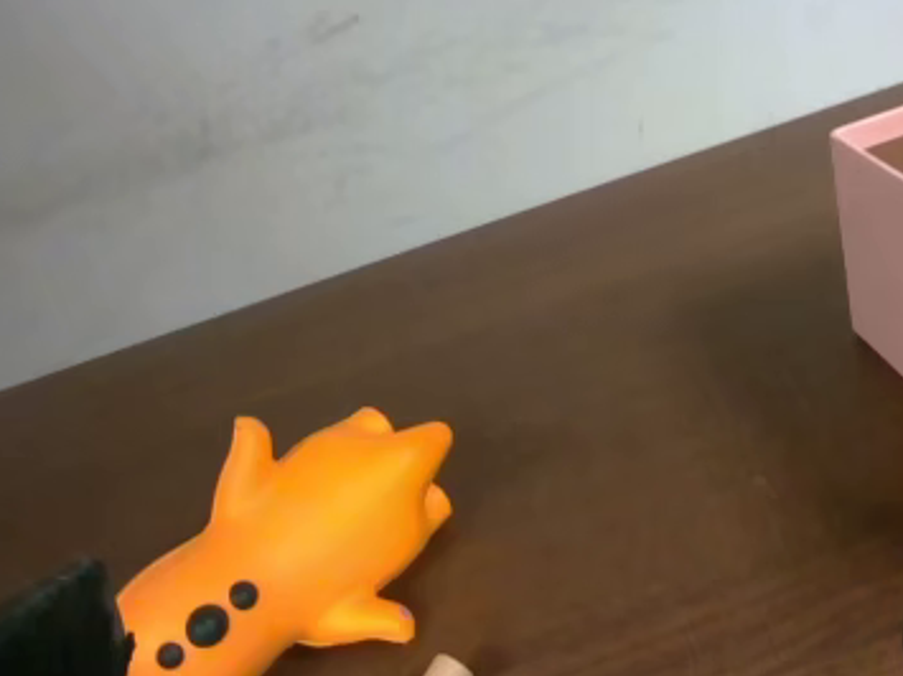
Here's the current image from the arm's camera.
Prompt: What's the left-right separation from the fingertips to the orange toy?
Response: left: 7.3 centimetres

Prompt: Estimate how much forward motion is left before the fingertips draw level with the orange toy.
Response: 17.2 centimetres

